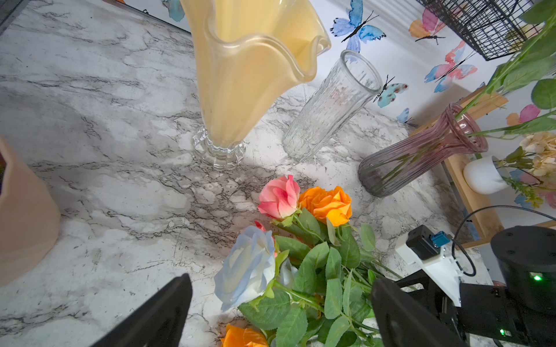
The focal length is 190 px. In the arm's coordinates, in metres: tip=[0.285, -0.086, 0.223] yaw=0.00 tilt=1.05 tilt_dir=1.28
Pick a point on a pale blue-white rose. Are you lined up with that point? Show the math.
Pale blue-white rose: at (248, 271)
Spot straight below the gripper: (230, 290)
Error right in the picture: about 0.011 m
Error up in the picture: about 0.014 m
Picture right, in the arm's axes = (cos(yaw), sin(yaw)) = (cos(0.00), sin(0.00)) = (1.000, 0.000)
Picture up, in the arm's axes = (-sin(yaw), cos(yaw)) = (0.000, 1.000)
Move = error right * picture right + error up * picture up = 0.011 * (1.000, 0.000) + 0.014 * (0.000, 1.000) = (0.011, 0.014) m
Target = tip + move = (0.285, -0.086) + (0.011, 0.014) = (0.296, -0.072) m
Length of the move = sqrt(0.011^2 + 0.014^2) = 0.018 m
Lined up (within 0.02 m)? 0.018 < 0.02, so yes
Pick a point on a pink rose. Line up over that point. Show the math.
Pink rose: at (279, 197)
Spot straight below the gripper: (230, 290)
Error right in the picture: about 0.055 m
Error up in the picture: about 0.102 m
Picture right, in the arm's axes = (cos(yaw), sin(yaw)) = (cos(0.00), sin(0.00)) = (1.000, 0.000)
Picture up, in the arm's axes = (-sin(yaw), cos(yaw)) = (0.000, 1.000)
Move = error right * picture right + error up * picture up = 0.055 * (1.000, 0.000) + 0.102 * (0.000, 1.000) = (0.055, 0.102) m
Target = tip + move = (0.285, -0.086) + (0.055, 0.102) = (0.340, 0.016) m
Length of the move = sqrt(0.055^2 + 0.102^2) = 0.116 m
Lined up already (within 0.02 m)? 0.116 >= 0.02, so no
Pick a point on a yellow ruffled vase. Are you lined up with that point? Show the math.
Yellow ruffled vase: at (259, 41)
Spot straight below the gripper: (230, 290)
Error right in the picture: about -0.026 m, after correcting for the viewing angle (in raw pixels, the point is right of the landing spot)
Error up in the picture: about 0.148 m
Picture right, in the arm's axes = (cos(yaw), sin(yaw)) = (cos(0.00), sin(0.00)) = (1.000, 0.000)
Picture up, in the arm's axes = (-sin(yaw), cos(yaw)) = (0.000, 1.000)
Move = error right * picture right + error up * picture up = -0.026 * (1.000, 0.000) + 0.148 * (0.000, 1.000) = (-0.026, 0.148) m
Target = tip + move = (0.285, -0.086) + (-0.026, 0.148) = (0.259, 0.062) m
Length of the move = sqrt((-0.026)^2 + 0.148^2) = 0.150 m
Lined up (within 0.02 m)? 0.150 >= 0.02, so no
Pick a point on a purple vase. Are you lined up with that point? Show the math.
Purple vase: at (391, 168)
Spot straight below the gripper: (230, 290)
Error right in the picture: about 0.314 m
Error up in the picture: about 0.212 m
Picture right, in the arm's axes = (cos(yaw), sin(yaw)) = (cos(0.00), sin(0.00)) = (1.000, 0.000)
Picture up, in the arm's axes = (-sin(yaw), cos(yaw)) = (0.000, 1.000)
Move = error right * picture right + error up * picture up = 0.314 * (1.000, 0.000) + 0.212 * (0.000, 1.000) = (0.314, 0.212) m
Target = tip + move = (0.285, -0.086) + (0.314, 0.212) = (0.599, 0.126) m
Length of the move = sqrt(0.314^2 + 0.212^2) = 0.379 m
Lined up (within 0.02 m)? 0.379 >= 0.02, so no
